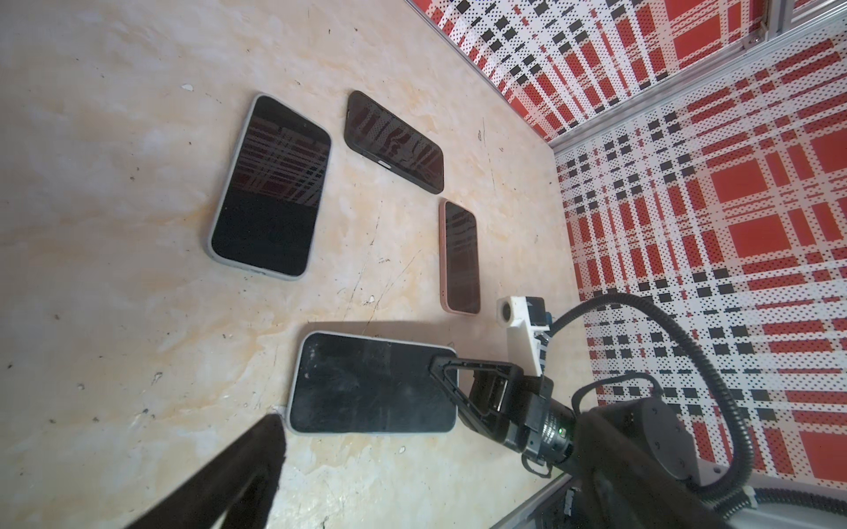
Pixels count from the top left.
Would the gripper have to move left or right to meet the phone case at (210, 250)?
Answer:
Left!
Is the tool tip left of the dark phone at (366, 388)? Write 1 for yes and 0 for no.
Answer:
0
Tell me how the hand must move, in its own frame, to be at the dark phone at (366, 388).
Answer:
5.5 cm to the left, then 13.1 cm down, then 13.4 cm forward
